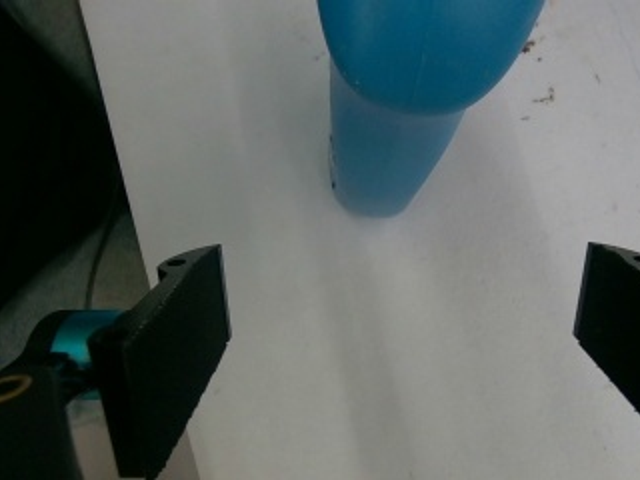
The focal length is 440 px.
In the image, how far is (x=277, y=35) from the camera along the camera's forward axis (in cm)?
25.5

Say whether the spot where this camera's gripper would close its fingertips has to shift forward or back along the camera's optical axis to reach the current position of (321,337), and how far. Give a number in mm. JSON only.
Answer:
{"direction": "forward", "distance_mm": 123}

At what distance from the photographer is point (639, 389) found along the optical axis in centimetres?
7.6

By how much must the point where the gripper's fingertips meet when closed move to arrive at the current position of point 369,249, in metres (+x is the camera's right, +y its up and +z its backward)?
(0.009, 0.001, -0.127)

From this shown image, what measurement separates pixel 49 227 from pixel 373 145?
313 mm

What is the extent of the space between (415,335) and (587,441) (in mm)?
109

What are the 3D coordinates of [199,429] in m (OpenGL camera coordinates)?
(-0.063, -0.099, -0.232)

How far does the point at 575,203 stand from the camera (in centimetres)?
23.6

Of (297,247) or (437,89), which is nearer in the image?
(437,89)

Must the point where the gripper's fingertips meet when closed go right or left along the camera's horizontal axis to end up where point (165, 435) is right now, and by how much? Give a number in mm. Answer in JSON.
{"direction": "left", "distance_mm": 44}

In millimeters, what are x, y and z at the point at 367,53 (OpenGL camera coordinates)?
(10, 39, -90)

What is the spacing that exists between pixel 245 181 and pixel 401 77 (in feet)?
0.546

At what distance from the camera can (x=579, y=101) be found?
0.795ft

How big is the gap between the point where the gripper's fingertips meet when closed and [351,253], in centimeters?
12.7

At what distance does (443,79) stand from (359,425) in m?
0.192

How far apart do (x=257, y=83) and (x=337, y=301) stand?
0.433 ft

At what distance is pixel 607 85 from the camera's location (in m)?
0.243

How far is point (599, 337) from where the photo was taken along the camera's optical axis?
8.9cm

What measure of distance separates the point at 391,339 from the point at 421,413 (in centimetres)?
4.2

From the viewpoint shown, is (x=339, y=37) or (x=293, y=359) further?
(x=293, y=359)

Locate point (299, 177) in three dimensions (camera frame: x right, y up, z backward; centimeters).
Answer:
(-1.1, 3.5, -24.5)

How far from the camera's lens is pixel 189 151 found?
0.818 ft

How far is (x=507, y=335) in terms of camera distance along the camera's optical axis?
0.230 m

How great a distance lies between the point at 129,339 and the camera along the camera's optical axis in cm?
6.6

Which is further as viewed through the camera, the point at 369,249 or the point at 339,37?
the point at 369,249
